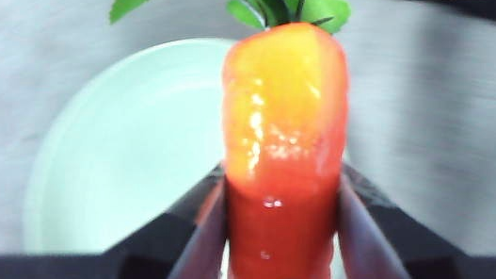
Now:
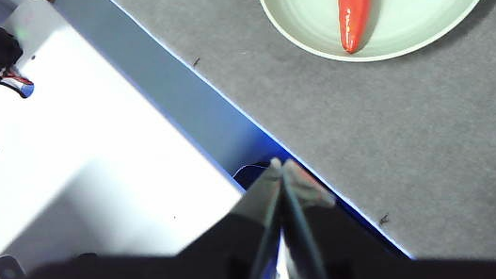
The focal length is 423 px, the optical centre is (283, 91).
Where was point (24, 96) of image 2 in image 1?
out of view
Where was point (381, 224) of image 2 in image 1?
out of view
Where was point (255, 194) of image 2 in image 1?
on the gripper
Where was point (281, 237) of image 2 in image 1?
on the gripper
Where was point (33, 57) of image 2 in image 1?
out of view
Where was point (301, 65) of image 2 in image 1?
out of view
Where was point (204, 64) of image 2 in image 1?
out of view
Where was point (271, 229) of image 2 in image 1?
on the gripper
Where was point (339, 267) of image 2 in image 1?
on the gripper
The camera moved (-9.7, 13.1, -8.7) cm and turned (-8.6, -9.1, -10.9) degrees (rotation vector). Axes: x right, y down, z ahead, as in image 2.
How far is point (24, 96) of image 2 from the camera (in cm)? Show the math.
In image 1: out of view, so can't triangulate
Estimated depth ≈ 45.5 cm
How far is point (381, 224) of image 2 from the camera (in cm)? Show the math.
In image 1: out of view, so can't triangulate
Estimated depth ≈ 31.1 cm
